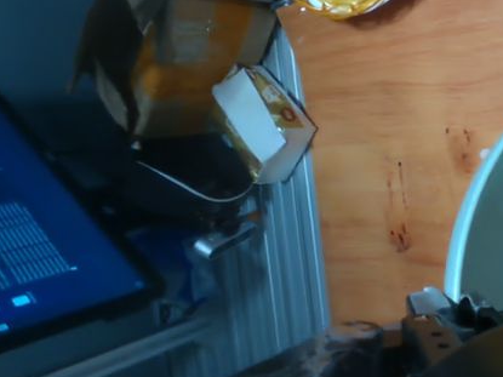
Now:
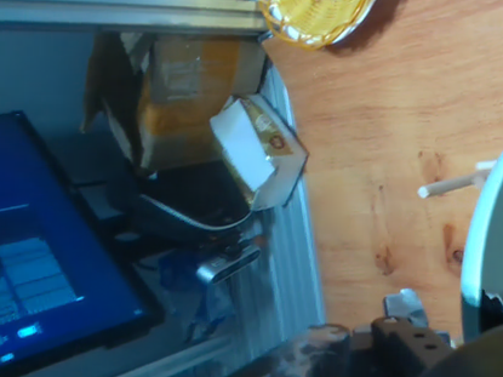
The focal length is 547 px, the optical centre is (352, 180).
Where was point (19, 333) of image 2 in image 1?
[13, 303]
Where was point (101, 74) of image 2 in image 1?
[99, 31]
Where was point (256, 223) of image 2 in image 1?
[250, 200]
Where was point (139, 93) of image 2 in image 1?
[139, 55]
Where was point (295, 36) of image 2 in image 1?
[317, 5]
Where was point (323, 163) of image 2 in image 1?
[333, 138]
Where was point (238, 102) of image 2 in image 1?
[242, 71]
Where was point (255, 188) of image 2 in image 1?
[263, 159]
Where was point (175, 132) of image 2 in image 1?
[175, 98]
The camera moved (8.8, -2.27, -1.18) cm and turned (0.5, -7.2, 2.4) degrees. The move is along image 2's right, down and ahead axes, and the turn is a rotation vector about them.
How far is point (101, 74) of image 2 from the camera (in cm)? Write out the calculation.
In image 1: (99, 31)
Lens distortion: small
With the camera's turn undone = (99, 31) rotated by (-0.5, 7.2, -2.4) degrees = (173, 52)
Disparity in x = 173 - 101 = 72 px
Pixels from centre = 173 - 352 = -179 px
Depth = (focal length * move right - pixels from centre * move ahead) / disparity = (547 * 8.8 - (-179) * (-1.18)) / 72 = (4813.6 - 211.22) / 72 = 4602.38 / 72 = 63.9 cm
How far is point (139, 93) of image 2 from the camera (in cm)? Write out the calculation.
In image 1: (139, 55)
Lens distortion: small
With the camera's turn undone = (139, 55) rotated by (-0.5, 7.2, -2.4) degrees = (210, 72)
Disparity in x = 210 - 139 = 71 px
Pixels from centre = 210 - 352 = -142 px
Depth = (focal length * move right - pixels from centre * move ahead) / disparity = (547 * 8.8 - (-142) * (-1.18)) / 71 = (4813.6 - 167.56) / 71 = 4646.04 / 71 = 65.4 cm
